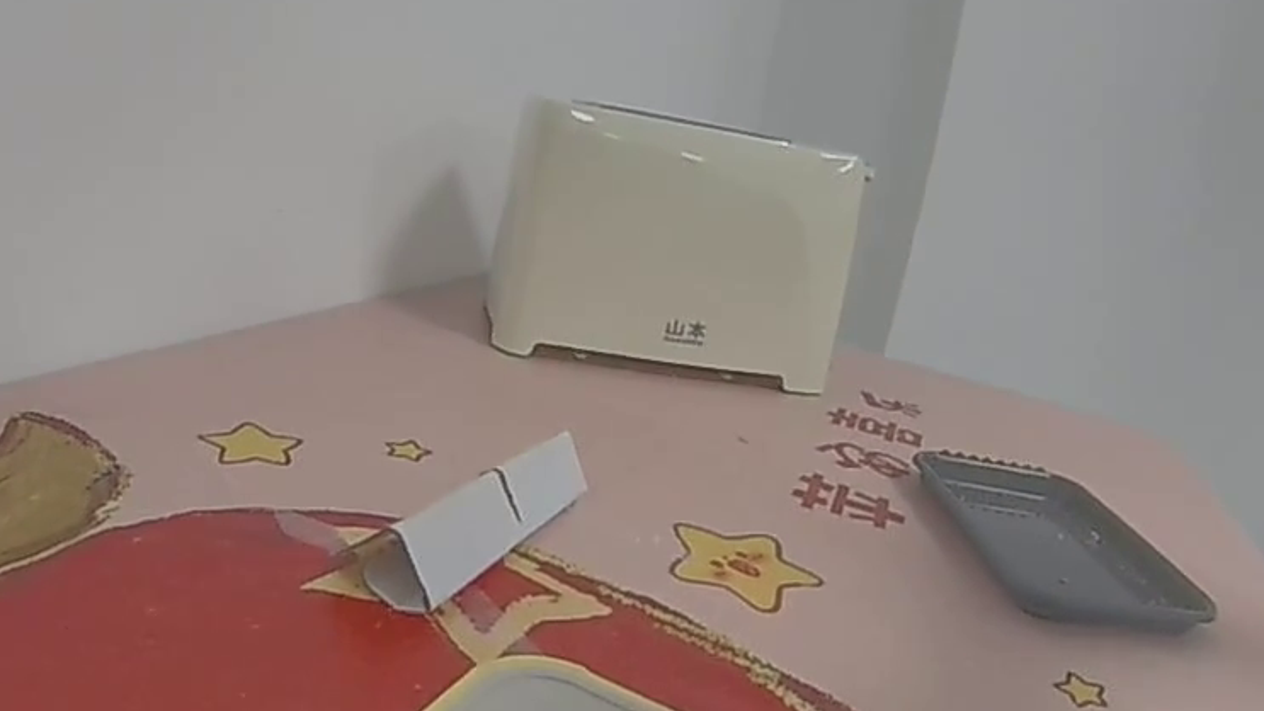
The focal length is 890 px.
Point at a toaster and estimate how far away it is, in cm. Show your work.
Position in the image: (676, 250)
Edges: (503, 218), (846, 287)
Apparent size = √((846 − 503)² + (287 − 218)²) = 350 px
Real size ≈ 23.1 cm
Distance from the camera = focal length × real size / apparent size = 890 × 23.1 / 350 = 58.7 cm
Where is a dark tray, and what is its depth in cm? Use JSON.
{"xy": [1062, 538], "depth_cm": 38.2}
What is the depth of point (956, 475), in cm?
43.8
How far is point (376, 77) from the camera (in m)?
0.559
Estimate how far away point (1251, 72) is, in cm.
103.8
